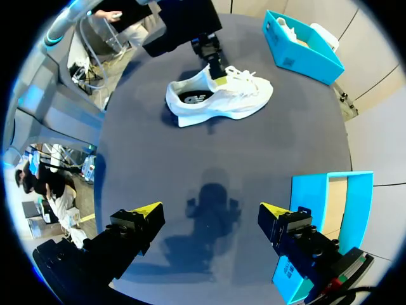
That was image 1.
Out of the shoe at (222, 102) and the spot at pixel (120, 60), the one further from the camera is the spot at pixel (120, 60).
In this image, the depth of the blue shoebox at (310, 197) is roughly 28.6 centimeters.
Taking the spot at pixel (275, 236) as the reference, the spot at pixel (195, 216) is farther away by 23.7 centimeters.
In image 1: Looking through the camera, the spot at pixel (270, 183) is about 32.3 centimeters away.
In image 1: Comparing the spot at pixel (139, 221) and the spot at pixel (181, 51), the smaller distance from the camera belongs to the spot at pixel (139, 221).
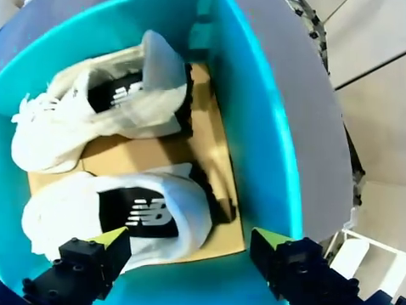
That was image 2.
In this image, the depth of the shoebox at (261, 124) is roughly 12.3 centimeters.
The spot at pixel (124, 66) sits 16.9 centimeters from the camera.
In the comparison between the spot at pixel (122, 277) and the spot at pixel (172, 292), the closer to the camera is the spot at pixel (172, 292).
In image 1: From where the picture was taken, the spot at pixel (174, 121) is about 35.7 centimeters away.
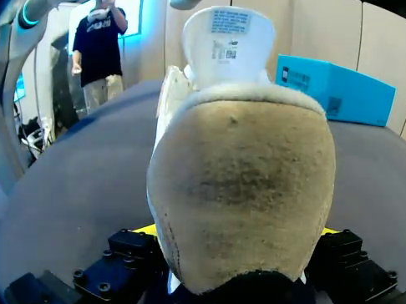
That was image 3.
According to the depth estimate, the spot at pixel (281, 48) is 149.9 centimeters from the camera.
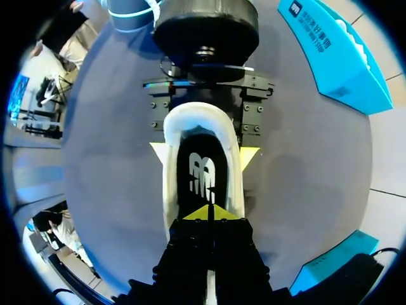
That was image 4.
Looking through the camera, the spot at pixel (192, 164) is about 14.4 centimeters away.
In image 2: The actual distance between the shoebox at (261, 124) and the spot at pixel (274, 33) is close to 26.5 centimeters.
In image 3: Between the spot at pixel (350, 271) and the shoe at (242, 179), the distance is 6.2 centimeters.
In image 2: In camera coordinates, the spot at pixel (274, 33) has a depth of 26.4 centimeters.
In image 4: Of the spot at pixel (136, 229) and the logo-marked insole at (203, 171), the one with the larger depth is the spot at pixel (136, 229).
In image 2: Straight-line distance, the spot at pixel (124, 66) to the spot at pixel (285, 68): 24.9 centimeters.
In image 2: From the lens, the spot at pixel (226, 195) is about 23.0 centimeters away.
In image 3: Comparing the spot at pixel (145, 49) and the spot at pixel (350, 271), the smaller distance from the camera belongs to the spot at pixel (350, 271).
